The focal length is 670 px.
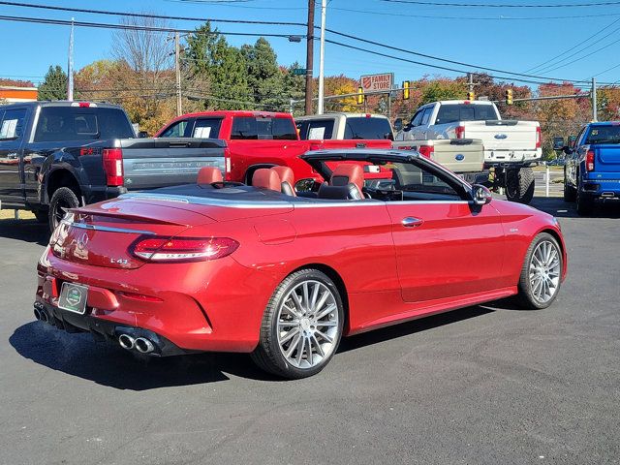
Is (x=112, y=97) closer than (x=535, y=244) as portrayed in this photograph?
No

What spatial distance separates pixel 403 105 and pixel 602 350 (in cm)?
6930

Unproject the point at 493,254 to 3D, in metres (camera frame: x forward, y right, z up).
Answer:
(5.92, 1.61, -0.19)

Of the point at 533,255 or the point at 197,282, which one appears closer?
the point at 197,282

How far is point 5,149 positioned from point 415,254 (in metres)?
8.30

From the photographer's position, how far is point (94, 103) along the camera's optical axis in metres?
11.6

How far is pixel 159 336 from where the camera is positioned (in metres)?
4.01

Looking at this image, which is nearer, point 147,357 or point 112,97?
point 147,357

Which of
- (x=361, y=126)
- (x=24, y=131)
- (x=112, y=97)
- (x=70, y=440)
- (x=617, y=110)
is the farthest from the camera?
(x=617, y=110)

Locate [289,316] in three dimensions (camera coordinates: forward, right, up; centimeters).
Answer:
(450, -14, -56)

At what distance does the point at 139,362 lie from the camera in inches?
195

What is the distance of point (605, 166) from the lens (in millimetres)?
13586

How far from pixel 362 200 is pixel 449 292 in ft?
3.69

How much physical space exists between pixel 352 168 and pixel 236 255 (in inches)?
74.5

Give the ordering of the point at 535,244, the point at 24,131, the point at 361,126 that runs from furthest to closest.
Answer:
the point at 361,126, the point at 24,131, the point at 535,244

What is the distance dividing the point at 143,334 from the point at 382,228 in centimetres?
194

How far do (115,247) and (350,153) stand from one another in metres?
2.38

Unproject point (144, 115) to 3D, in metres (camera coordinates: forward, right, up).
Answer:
(44.59, -10.92, 7.72)

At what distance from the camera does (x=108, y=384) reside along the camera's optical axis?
452cm

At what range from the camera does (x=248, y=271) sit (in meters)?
4.18

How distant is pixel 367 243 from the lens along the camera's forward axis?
4.88 m

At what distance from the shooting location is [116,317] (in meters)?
4.11

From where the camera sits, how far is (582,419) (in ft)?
12.7
